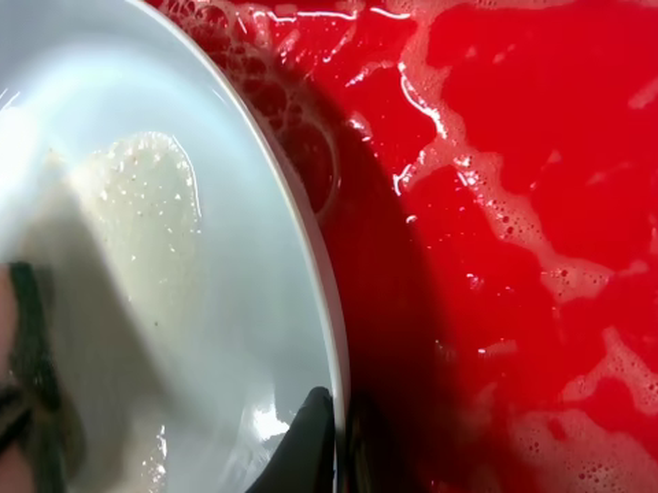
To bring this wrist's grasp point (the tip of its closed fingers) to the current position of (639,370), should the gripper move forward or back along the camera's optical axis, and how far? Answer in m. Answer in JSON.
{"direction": "back", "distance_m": 0.022}

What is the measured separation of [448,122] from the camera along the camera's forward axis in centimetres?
8.5

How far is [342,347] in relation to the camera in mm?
94

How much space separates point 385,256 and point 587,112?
4.5 centimetres

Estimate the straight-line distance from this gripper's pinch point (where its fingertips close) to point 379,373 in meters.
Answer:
0.011

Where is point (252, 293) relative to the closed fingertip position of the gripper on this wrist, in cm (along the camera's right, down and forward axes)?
(-2.0, -2.3, 1.1)

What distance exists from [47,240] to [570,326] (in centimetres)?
15.1

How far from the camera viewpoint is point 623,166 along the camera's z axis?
0.072 meters

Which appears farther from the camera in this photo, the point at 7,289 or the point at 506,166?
the point at 7,289

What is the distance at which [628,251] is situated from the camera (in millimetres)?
72

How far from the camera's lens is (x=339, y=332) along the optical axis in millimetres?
95

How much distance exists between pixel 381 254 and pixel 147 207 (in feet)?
0.226

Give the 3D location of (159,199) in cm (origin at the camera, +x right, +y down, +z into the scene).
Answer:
(-4.5, -1.3, 12.0)

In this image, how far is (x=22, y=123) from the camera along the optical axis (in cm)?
14.3

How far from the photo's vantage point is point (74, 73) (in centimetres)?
13.0

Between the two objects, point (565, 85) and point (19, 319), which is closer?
point (565, 85)

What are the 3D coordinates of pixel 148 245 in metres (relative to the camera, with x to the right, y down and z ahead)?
(-0.049, 0.000, 0.123)

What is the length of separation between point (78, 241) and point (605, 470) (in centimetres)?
14.6

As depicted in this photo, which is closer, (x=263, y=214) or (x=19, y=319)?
(x=263, y=214)

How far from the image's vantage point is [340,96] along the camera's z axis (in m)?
0.095

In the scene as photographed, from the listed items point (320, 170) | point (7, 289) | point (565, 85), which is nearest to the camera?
point (565, 85)

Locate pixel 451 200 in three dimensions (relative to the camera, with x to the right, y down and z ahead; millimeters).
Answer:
(24, -9, 85)

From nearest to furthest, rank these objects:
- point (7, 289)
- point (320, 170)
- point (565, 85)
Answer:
point (565, 85) < point (320, 170) < point (7, 289)

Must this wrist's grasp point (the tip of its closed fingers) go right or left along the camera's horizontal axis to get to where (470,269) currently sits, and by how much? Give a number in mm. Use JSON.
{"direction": "right", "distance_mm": 25}

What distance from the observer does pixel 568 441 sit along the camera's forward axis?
78mm

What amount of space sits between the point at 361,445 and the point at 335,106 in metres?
0.067

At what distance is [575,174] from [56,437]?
163mm
